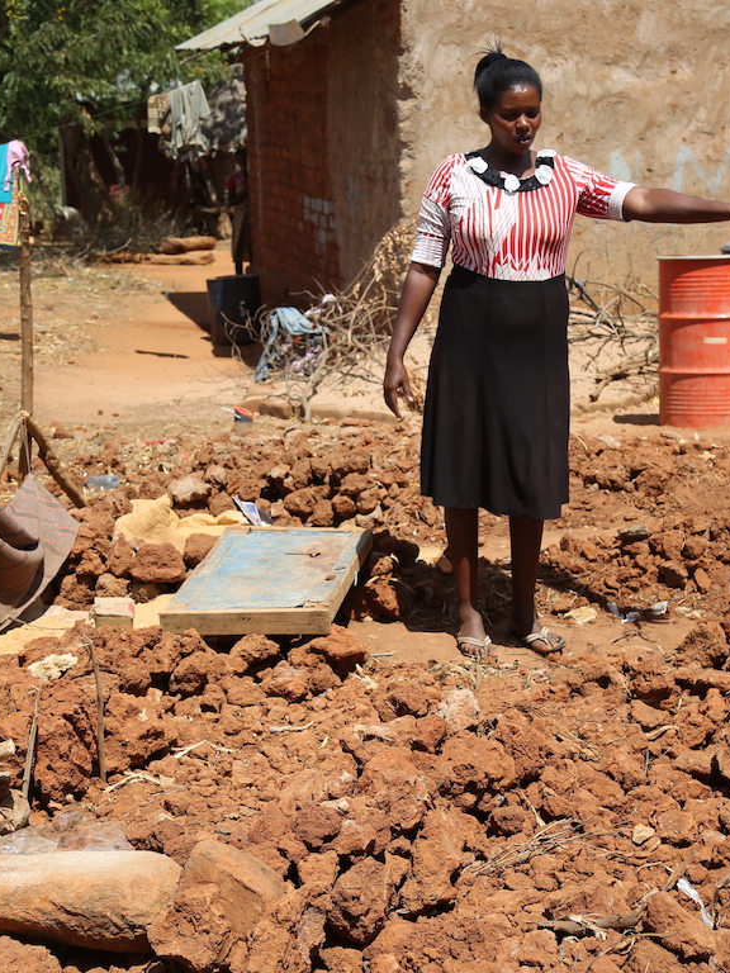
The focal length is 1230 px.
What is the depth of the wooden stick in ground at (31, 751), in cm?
302.1
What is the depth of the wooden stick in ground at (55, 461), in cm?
496.1
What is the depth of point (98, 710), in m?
3.119
